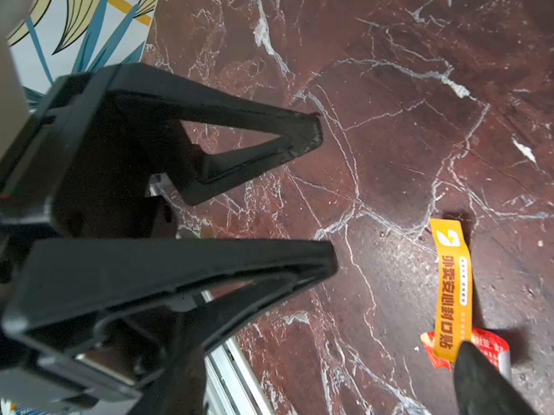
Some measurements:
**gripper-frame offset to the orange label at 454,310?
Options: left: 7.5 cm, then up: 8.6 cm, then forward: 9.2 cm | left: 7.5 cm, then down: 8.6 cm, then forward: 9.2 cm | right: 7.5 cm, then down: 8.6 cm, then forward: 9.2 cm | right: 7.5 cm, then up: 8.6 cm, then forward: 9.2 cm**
right: 7.5 cm, then down: 8.6 cm, then forward: 9.2 cm

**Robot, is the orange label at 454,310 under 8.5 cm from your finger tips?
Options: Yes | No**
No

